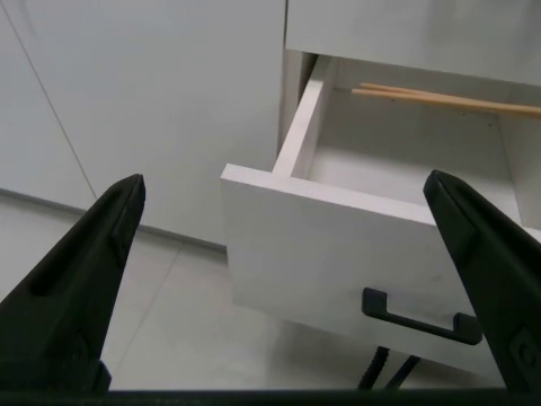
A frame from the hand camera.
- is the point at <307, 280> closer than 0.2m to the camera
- Nope
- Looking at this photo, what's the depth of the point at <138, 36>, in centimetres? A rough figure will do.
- 47cm
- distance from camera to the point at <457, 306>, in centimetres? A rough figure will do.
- 33cm
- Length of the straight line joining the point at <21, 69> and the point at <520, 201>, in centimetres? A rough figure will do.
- 75cm
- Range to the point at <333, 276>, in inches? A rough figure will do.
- 14in
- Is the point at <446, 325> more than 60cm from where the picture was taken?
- Nope
